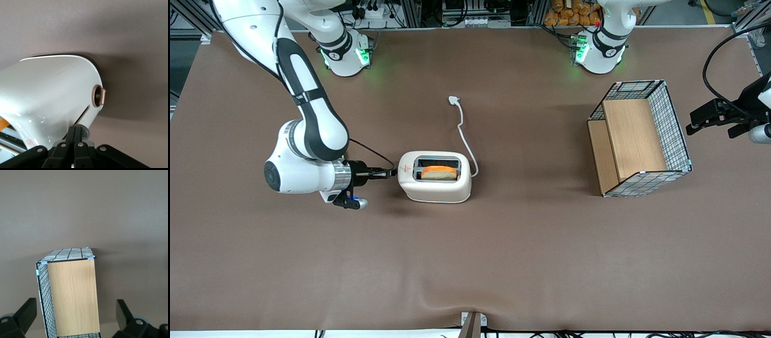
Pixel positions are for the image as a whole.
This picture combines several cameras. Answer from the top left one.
> camera-to-point column 85, row 5 minus camera-to-pale button at column 85, row 133 in centimeters?
5.4
> farther from camera: point column 80, row 136 or point column 55, row 29?
point column 55, row 29
> Say the depth of point column 94, row 46. [centimeters]
23.6
> From where this photo was taken, how far away is point column 116, row 142 in centimeters?
33.3
> At what distance from the camera does the copper dial at column 98, row 96 appear in centimeters?
22.8
> How far are point column 7, row 100 and the copper dial at column 98, row 96 from each other in centimeters?
13.5
> Verify: point column 7, row 100 has smaller depth from the camera than point column 77, row 148.
nope
